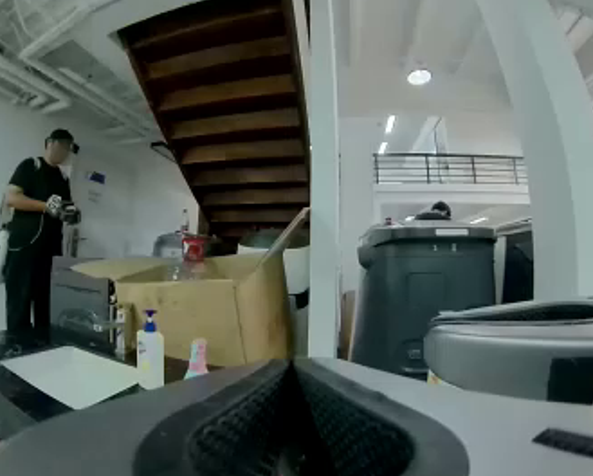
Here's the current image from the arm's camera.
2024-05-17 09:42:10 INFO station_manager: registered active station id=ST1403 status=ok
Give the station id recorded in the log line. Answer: ST1403
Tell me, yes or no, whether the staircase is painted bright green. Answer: No, it is dark brown.
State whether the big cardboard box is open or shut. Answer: Open
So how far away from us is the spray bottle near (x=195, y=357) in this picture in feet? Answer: approx. 1.5 ft
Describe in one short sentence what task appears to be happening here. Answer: A person in black with a headset seems to be operating handheld devices near a cardboard box and some bottles.
